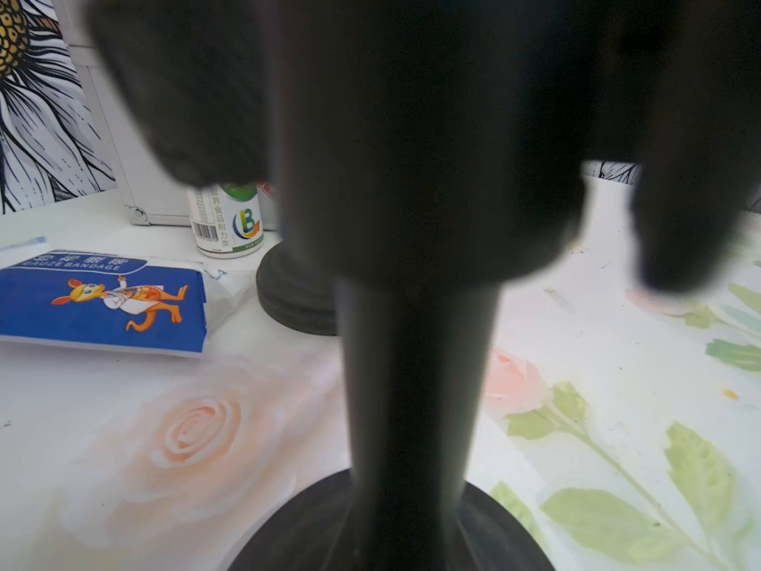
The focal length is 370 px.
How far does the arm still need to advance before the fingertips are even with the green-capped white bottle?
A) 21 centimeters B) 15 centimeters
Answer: A) 21 centimeters
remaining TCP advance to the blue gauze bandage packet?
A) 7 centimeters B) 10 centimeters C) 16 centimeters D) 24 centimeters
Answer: B) 10 centimeters
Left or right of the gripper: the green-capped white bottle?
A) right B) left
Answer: B) left
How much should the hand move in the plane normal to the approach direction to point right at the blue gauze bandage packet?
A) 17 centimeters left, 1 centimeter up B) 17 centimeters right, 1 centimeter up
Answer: A) 17 centimeters left, 1 centimeter up
